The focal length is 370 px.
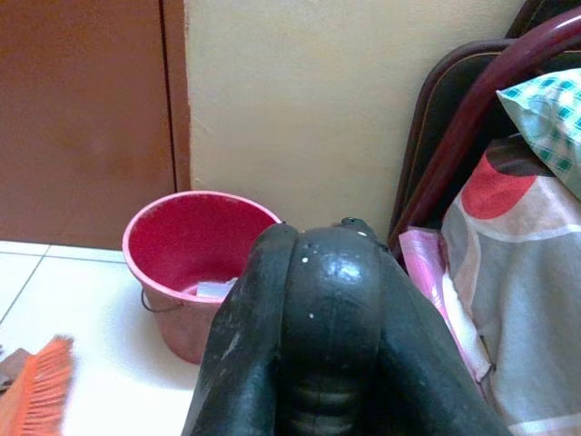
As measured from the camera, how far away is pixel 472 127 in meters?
0.56

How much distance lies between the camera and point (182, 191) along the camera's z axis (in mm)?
821

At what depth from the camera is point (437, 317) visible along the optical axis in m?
0.07

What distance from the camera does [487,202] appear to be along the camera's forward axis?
0.54 meters

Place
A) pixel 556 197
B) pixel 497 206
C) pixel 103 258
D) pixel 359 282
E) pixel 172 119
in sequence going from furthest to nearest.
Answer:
pixel 103 258
pixel 172 119
pixel 497 206
pixel 556 197
pixel 359 282

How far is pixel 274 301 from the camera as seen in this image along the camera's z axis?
0.06 meters

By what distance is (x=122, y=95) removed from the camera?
0.69 metres

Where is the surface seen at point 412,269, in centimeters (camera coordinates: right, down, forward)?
(20.6, 9.5, 62.4)

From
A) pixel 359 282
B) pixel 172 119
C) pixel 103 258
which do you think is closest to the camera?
pixel 359 282

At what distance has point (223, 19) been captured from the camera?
598 mm

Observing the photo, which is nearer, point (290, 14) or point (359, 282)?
point (359, 282)

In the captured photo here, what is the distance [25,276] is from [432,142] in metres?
0.93

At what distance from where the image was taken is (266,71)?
64.8cm

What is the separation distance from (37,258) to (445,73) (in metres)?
0.97

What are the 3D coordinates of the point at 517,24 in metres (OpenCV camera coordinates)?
(0.352, -0.291, 0.572)

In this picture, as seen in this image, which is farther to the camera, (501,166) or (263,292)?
(501,166)

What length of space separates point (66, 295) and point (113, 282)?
99mm

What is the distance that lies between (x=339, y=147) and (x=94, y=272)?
2.122 feet

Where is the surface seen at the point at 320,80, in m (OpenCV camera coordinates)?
(0.052, -0.234, 0.654)

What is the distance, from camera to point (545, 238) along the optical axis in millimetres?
436

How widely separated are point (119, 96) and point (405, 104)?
52.9cm

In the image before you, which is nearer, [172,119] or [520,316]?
[520,316]

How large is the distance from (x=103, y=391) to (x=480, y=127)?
0.81m
